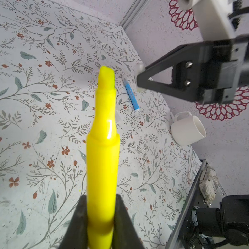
Relative to the camera, the white mug seen at [187, 129] sits at a depth of 54 centimetres.
The Euclidean distance from the blue pen seen at [131, 95] to the white mug seen at [187, 129] measures 24 centimetres.
distance from the point at [58, 87] to the point at [89, 231] is roughly 28 centimetres
Between the yellow pen seen at [101, 150] and the blue pen seen at [131, 95], the one that lies farther from the camera is the blue pen.
As the crow flies, the point at [65, 152] to the yellow pen seen at [101, 150] is 21 centimetres.
